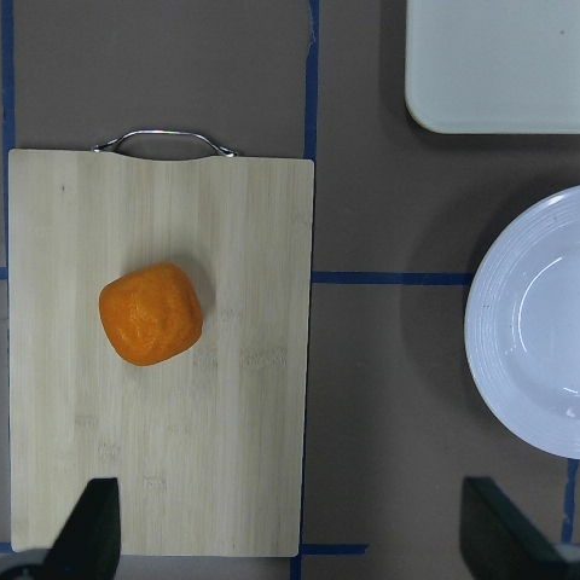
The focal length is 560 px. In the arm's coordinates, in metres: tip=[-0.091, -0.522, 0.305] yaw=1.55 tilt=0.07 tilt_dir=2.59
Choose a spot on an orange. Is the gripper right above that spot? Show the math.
Orange: at (149, 307)
Going straight down, the gripper lands at: (248, 340)
Error right in the picture ≈ -0.071 m
Error up in the picture ≈ 0.036 m
Picture right, in the arm's axes = (cos(yaw), sin(yaw)) = (cos(1.55), sin(1.55)) = (0.021, 1.000)
Picture up, in the arm's axes = (-sin(yaw), cos(yaw)) = (-1.000, 0.021)
Move = error right × picture right + error up × picture up = -0.071 × (0.021, 1.000) + 0.036 × (-1.000, 0.021) = (-0.037, -0.070) m
Goal = tip + move = (-0.091, -0.522) + (-0.037, -0.070) = (-0.128, -0.592) m
Length of the move = √((-0.037)² + (-0.070)²) = 0.079 m
Lined up (within 0.02 m)? 0.079 ≥ 0.02, so no
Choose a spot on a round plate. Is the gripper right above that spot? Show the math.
Round plate: at (546, 301)
Going straight down, the gripper lands at: (248, 340)
Error right in the picture ≈ 0.248 m
Error up in the picture ≈ 0.027 m
Picture right, in the arm's axes = (cos(yaw), sin(yaw)) = (cos(1.55), sin(1.55)) = (0.021, 1.000)
Picture up, in the arm's axes = (-sin(yaw), cos(yaw)) = (-1.000, 0.021)
Move = error right × picture right + error up × picture up = 0.248 × (0.021, 1.000) + 0.027 × (-1.000, 0.021) = (-0.022, 0.249) m
Goal = tip + move = (-0.091, -0.522) + (-0.022, 0.249) = (-0.113, -0.273) m
Length of the move = √((-0.022)² + 0.249²) = 0.250 m
Lined up (within 0.02 m)? 0.250 ≥ 0.02, so no
